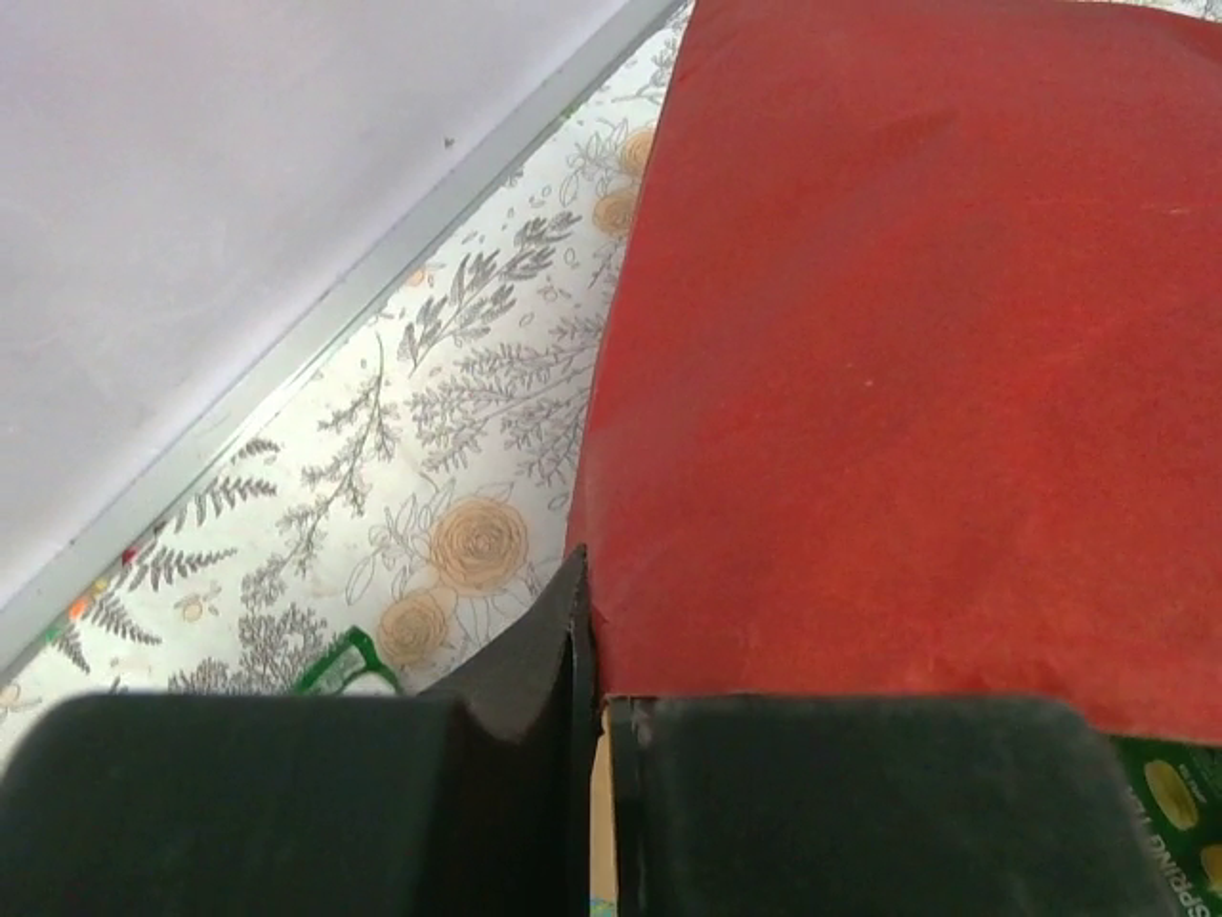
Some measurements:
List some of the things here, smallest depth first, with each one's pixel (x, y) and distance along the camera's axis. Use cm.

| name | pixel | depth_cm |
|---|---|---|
| green snack packet | [354, 656] | 26.2 |
| white board | [197, 199] | 27.9 |

